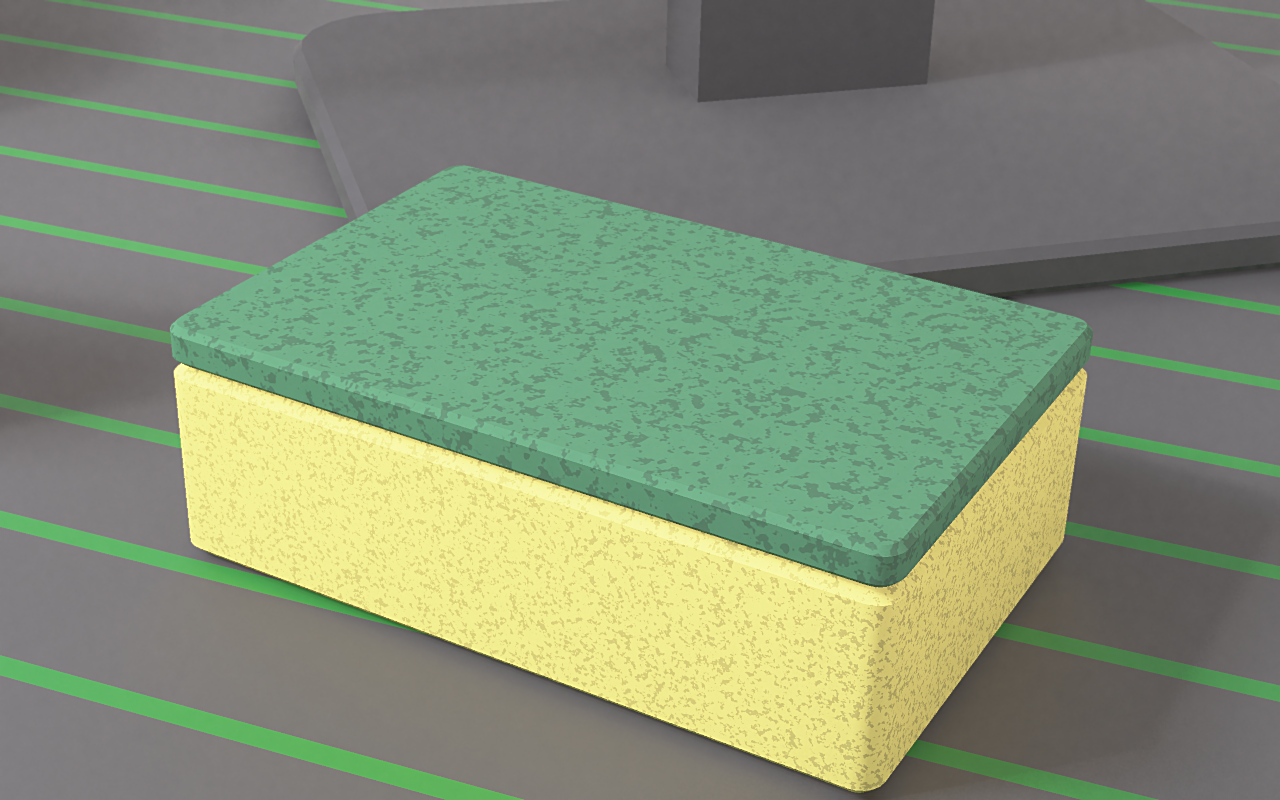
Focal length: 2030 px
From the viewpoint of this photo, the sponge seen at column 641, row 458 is 10 inches away.
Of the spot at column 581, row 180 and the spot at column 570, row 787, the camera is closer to the spot at column 570, row 787.
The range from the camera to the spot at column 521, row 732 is 11 inches.
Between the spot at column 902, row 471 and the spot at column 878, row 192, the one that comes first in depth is the spot at column 902, row 471.
